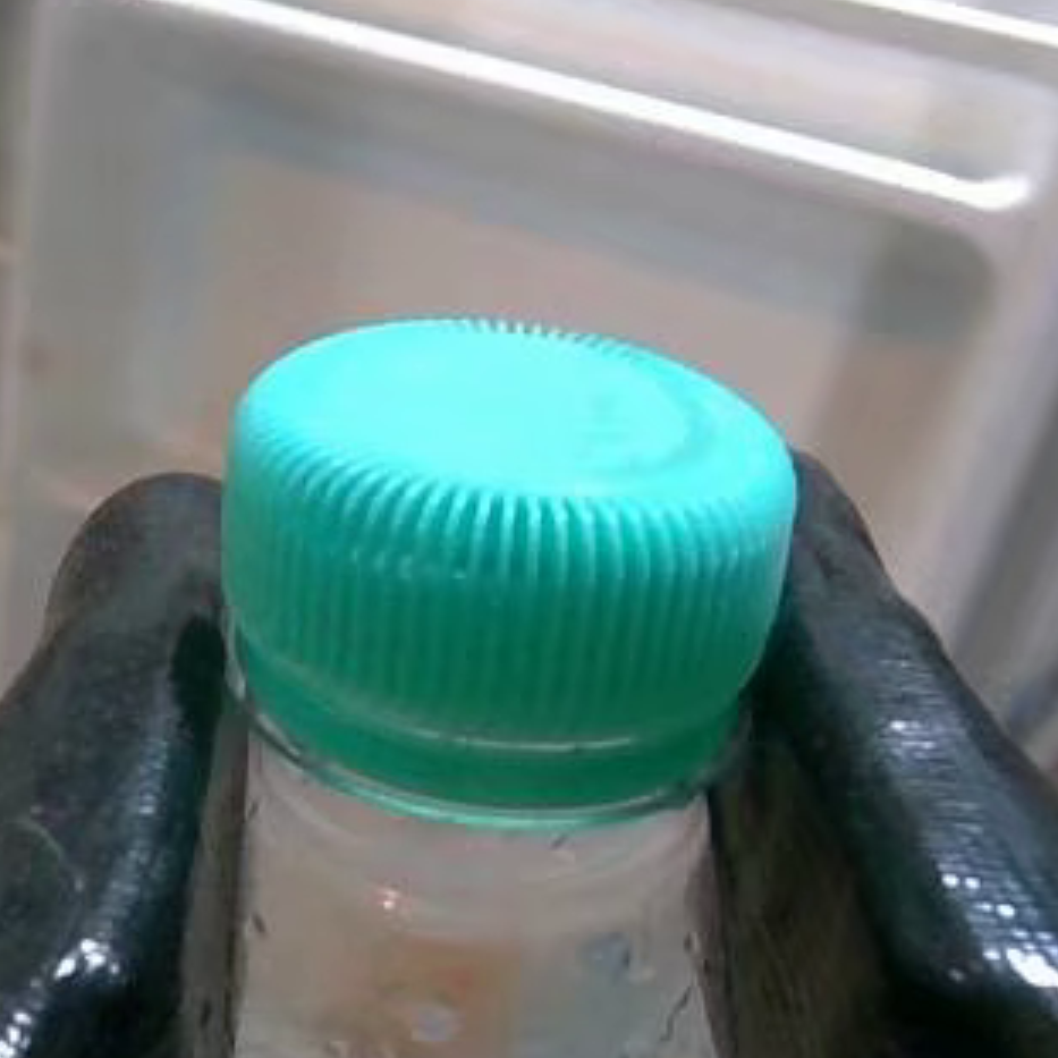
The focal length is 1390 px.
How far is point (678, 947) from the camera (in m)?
0.08
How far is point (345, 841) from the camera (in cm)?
7.5
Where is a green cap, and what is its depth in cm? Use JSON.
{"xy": [505, 539], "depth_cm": 6.3}
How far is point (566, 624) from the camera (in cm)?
6.4
